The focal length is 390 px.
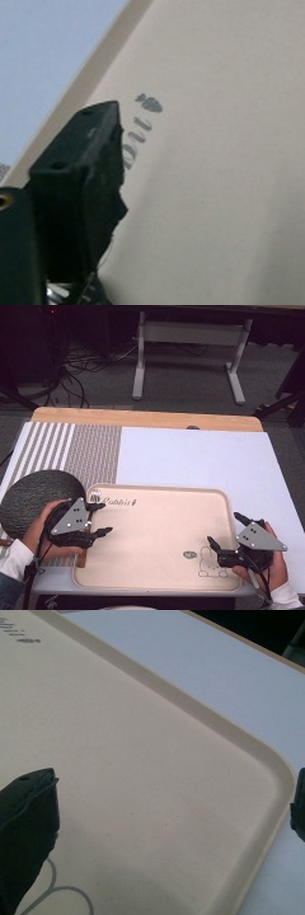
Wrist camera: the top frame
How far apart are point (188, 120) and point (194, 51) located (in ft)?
0.169

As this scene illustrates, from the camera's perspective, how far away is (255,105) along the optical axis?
18.8 centimetres

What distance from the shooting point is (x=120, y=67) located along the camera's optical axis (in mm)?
241

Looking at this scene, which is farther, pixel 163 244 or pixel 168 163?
pixel 168 163

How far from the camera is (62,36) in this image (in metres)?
0.291

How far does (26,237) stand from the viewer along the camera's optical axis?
69mm

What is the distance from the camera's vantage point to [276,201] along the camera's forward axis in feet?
0.514

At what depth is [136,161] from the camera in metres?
0.195

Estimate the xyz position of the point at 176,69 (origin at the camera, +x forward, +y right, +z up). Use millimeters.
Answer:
(223, 14, 47)

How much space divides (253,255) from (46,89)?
0.174 m

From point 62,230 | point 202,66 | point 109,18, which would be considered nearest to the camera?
point 62,230

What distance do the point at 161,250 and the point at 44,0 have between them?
25.5 cm

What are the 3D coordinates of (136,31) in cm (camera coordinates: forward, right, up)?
(25.7, -1.0, 7.9)

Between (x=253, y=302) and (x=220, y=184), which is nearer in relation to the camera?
(x=253, y=302)

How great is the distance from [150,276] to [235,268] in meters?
0.035

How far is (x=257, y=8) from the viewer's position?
0.230 meters

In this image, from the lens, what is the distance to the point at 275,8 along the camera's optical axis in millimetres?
224

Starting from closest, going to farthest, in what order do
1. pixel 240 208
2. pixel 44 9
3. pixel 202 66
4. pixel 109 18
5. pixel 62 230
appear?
pixel 62 230
pixel 240 208
pixel 202 66
pixel 109 18
pixel 44 9

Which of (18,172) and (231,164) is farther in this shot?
(18,172)

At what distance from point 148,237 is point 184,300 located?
0.032 m

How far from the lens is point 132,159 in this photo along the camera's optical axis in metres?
0.197

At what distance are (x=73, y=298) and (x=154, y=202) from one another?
0.167ft

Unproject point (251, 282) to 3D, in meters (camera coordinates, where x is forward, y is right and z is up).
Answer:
(0.143, 0.037, -0.048)
